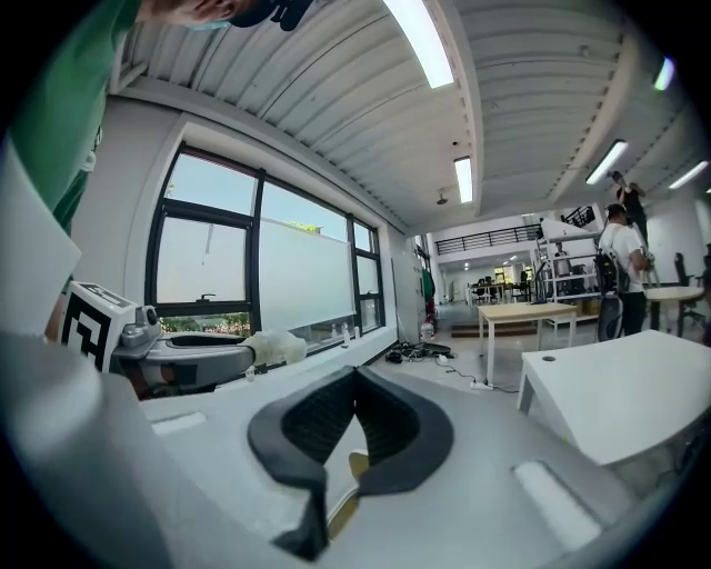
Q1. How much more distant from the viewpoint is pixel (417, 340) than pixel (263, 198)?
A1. Looks like 1.40 m.

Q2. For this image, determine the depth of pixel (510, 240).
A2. It's about 3.63 m away.

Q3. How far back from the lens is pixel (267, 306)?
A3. Close to 1.59 m.

